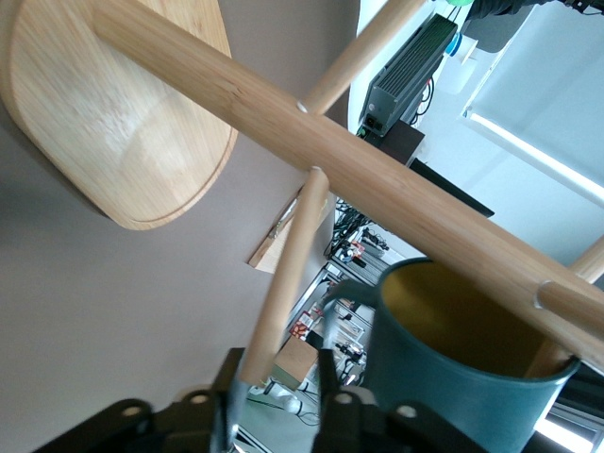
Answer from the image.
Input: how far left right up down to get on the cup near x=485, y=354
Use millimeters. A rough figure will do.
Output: right by 93 / up by 6
